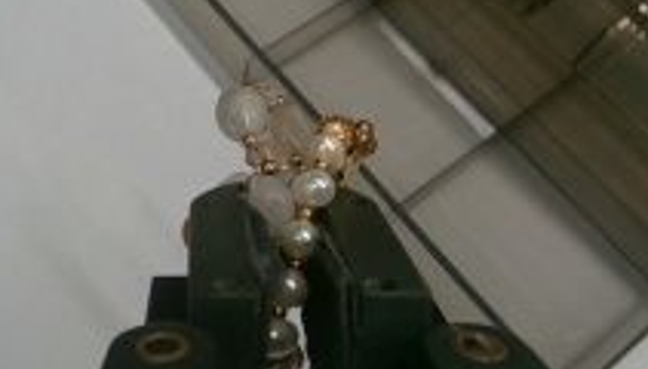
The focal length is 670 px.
Query: Give me the depth of pixel <538, 149>. Reply in plain English.
Result: Pixel <538, 149> sits about 10.1 inches away.
Query: Give me the depth of pixel <29, 192>. Reply in plain English.
Result: Pixel <29, 192> sits about 8.7 inches away.
Query: Give me the depth of pixel <446, 192>. Reply in plain English.
Result: Pixel <446, 192> sits about 9.7 inches away.
Query: Give me the depth of pixel <7, 121>. Reply in plain English.
Result: Pixel <7, 121> sits about 9.0 inches away.
Query: Give me the depth of pixel <241, 103>. Reply in plain English.
Result: Pixel <241, 103> sits about 4.8 inches away.
Query: Give me the depth of pixel <370, 44>. Reply in plain English.
Result: Pixel <370, 44> sits about 10.5 inches away.
